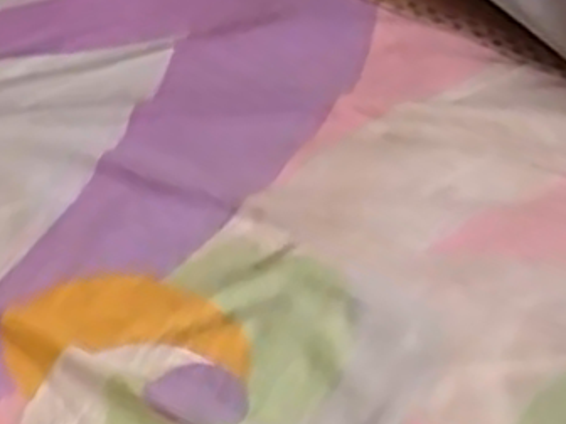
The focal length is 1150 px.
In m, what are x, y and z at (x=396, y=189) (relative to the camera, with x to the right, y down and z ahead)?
(0.057, -0.011, 0.573)

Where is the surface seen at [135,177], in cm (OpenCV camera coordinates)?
(-7.5, -1.8, 59.1)

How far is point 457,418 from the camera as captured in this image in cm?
51.5

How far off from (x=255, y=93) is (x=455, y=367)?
0.185 metres

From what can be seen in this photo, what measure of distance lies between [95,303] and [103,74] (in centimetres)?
14.0

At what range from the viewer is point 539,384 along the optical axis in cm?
52.3

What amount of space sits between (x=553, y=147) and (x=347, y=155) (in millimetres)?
106

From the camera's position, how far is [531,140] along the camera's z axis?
59.0 cm

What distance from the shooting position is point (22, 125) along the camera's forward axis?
612 mm

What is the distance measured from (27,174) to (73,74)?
0.219 ft

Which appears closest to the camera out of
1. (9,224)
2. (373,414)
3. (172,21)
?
(373,414)

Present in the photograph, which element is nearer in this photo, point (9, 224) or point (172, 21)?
point (9, 224)

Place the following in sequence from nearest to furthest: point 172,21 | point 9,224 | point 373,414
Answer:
point 373,414 → point 9,224 → point 172,21

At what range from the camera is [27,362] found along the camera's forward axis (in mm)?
539

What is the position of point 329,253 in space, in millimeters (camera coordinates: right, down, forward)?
(23, 20, 561)

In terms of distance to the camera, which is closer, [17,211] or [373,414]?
[373,414]

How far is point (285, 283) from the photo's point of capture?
0.554m

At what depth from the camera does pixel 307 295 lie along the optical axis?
550mm

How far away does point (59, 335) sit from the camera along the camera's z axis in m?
0.546

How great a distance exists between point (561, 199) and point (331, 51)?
5.89 inches

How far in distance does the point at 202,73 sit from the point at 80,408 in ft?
0.639

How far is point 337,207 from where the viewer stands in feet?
1.872
